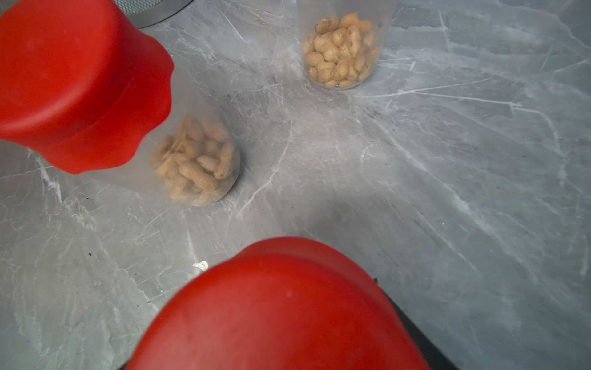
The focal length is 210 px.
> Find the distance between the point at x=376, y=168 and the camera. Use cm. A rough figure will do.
roughly 18 cm
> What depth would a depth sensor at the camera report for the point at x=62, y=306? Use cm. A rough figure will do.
roughly 18 cm
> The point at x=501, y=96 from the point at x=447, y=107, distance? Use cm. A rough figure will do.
roughly 5 cm
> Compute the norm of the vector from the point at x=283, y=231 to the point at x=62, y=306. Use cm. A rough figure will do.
roughly 21 cm
